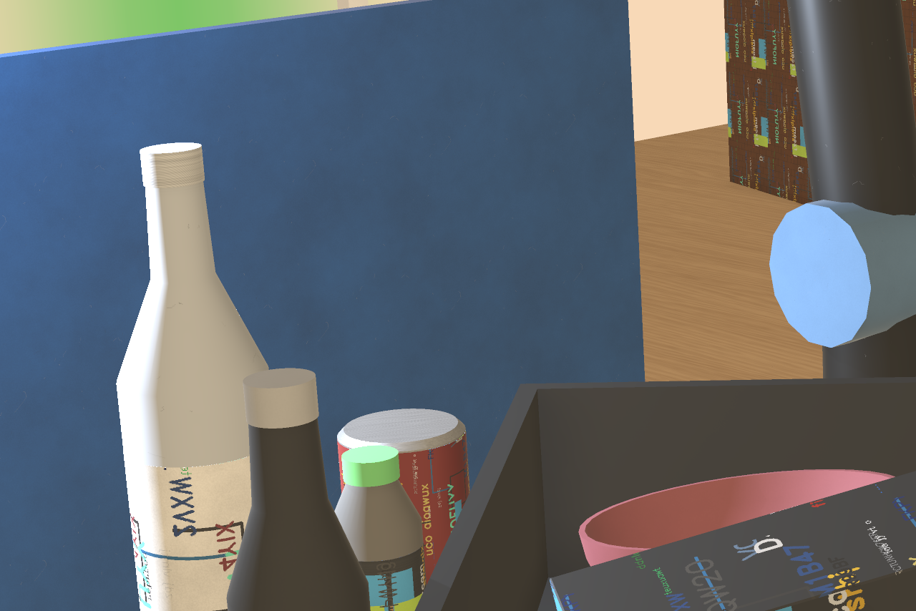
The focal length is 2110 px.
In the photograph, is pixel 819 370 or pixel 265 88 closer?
pixel 265 88

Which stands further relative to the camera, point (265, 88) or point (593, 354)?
point (593, 354)

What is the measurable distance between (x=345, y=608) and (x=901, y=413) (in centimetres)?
44.8

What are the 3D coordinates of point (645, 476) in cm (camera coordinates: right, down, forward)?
(11.0, 10.0, 123.0)

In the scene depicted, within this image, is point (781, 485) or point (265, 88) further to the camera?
point (265, 88)

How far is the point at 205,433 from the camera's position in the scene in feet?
3.352

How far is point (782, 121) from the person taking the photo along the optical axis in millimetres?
5819

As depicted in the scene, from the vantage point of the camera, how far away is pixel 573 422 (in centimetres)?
122.9

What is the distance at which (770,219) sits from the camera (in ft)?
18.413

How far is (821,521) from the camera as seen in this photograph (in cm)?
89.4

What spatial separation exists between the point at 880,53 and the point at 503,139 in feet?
1.505

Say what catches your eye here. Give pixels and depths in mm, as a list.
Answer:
- bottle (184, 401): 1017 mm

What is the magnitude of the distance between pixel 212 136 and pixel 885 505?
71.2 centimetres

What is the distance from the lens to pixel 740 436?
1215 millimetres

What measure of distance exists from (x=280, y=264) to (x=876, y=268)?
0.488m

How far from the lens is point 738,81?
603.1 cm

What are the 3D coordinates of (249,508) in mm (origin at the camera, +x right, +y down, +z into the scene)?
(-103, 100, 1040)

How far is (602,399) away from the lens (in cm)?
122.2
